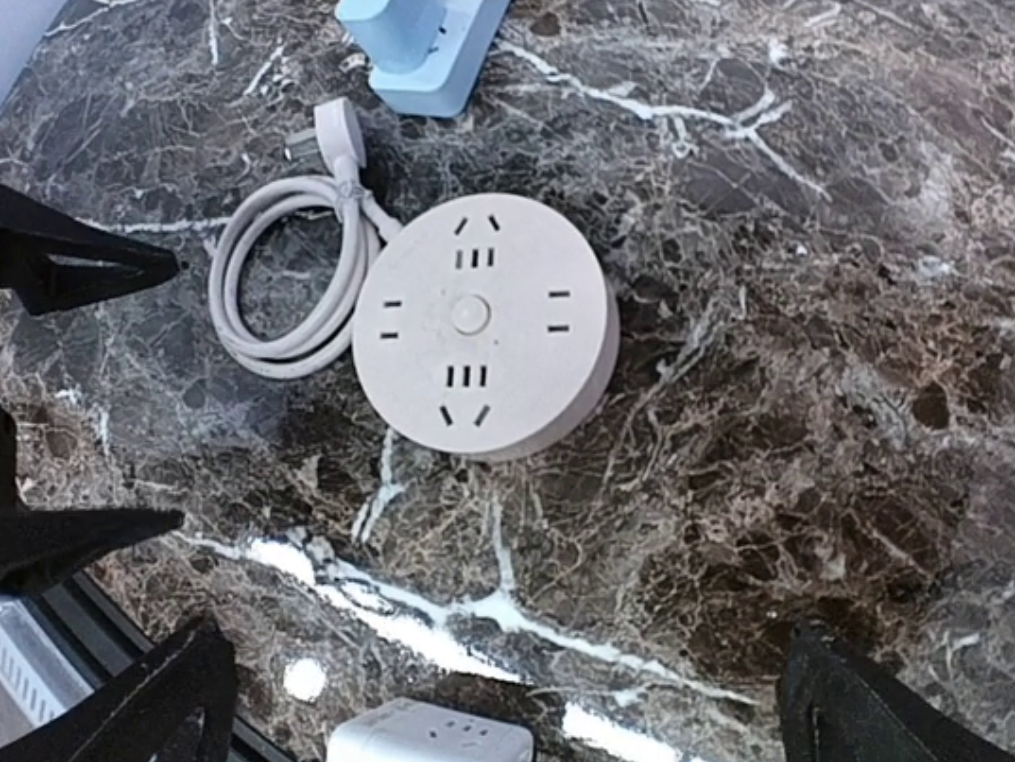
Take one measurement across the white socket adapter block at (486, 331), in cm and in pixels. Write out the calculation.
True span ≈ 9.7 cm
Opposite edges: (447, 451), (530, 202)
Apparent span = sqrt((530 - 447)^2 + (451 - 202)^2) = 262 px
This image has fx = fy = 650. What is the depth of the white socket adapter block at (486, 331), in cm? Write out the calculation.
Depth = focal length * true span / apparent span = 650 * 9.7 / 262 = 24.1 cm
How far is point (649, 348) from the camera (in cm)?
24.3
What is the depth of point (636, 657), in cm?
21.2
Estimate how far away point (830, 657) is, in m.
0.08
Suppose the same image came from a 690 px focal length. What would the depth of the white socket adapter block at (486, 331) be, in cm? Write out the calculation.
Depth = focal length * true span / apparent span = 690 * 9.7 / 262 = 25.5 cm
